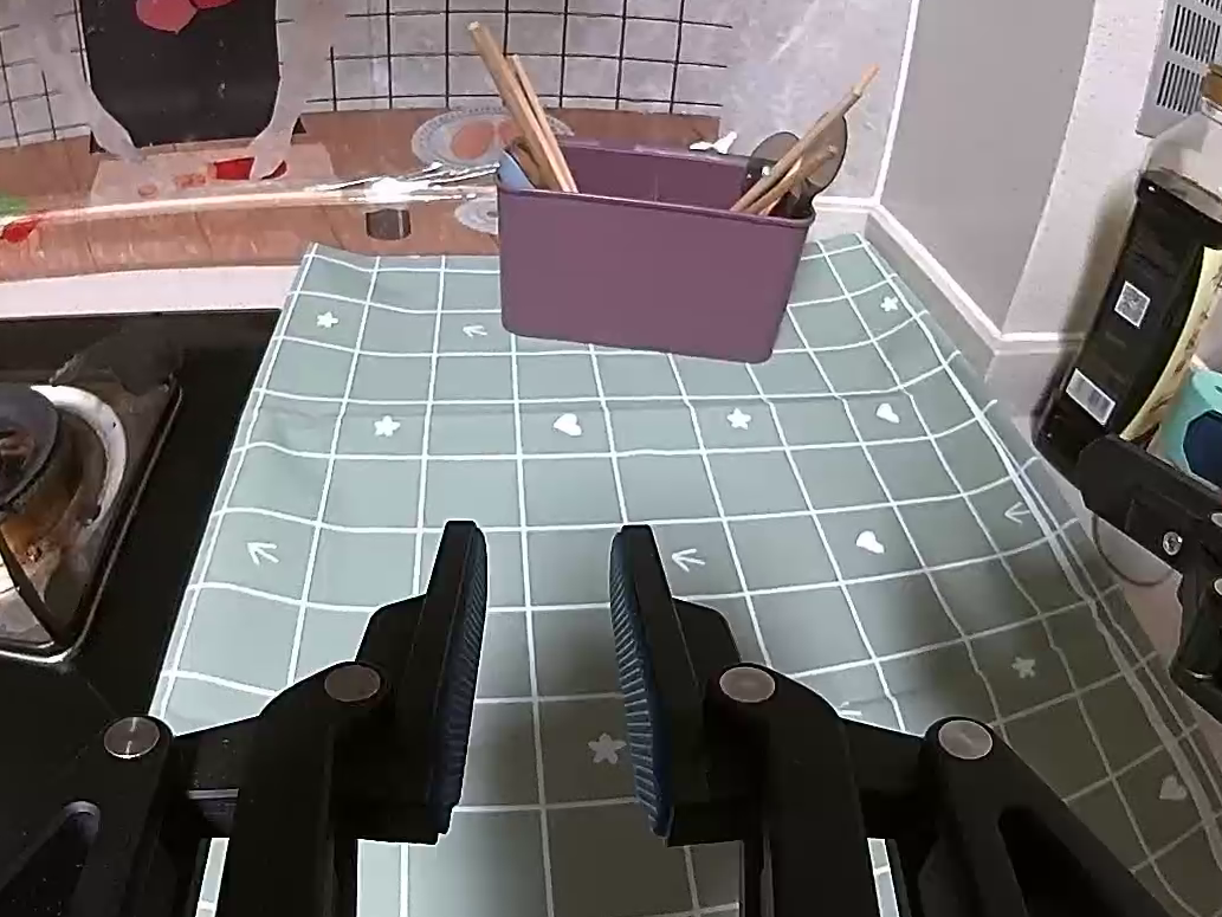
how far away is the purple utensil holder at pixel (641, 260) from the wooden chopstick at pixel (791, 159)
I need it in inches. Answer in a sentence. distance from the wooden chopstick at pixel (791, 159) to the purple utensil holder at pixel (641, 260) is roughly 4.4in
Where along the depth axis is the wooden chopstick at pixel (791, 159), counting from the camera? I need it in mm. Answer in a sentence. Seen from the camera, the wooden chopstick at pixel (791, 159) lies at a depth of 409mm.
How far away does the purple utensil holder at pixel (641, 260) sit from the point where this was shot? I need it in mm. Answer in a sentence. The z-distance from the camera to the purple utensil holder at pixel (641, 260) is 427mm.
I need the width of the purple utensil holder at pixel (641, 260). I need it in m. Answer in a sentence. To fit around the purple utensil holder at pixel (641, 260), the fingers should spread 0.179m.
